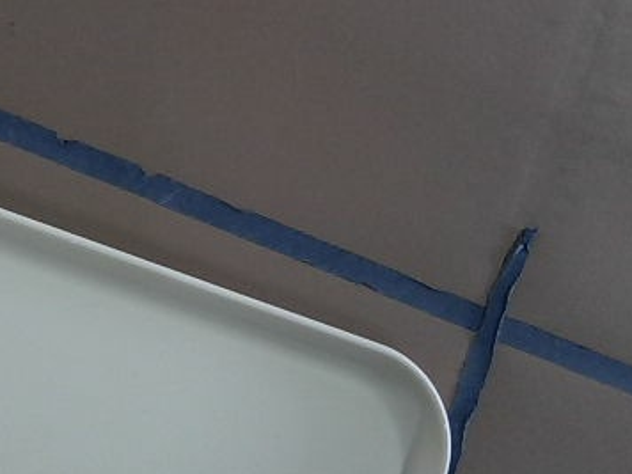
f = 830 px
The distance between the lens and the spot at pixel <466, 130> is 12.2 inches.
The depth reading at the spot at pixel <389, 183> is 11.9 inches.
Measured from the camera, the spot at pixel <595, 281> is 12.5 inches away.
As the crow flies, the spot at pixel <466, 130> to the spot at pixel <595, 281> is 2.9 inches.
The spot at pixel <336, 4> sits 11.9 inches from the camera.
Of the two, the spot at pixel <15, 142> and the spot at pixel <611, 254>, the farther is the spot at pixel <611, 254>.
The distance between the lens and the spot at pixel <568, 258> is 12.4 inches.
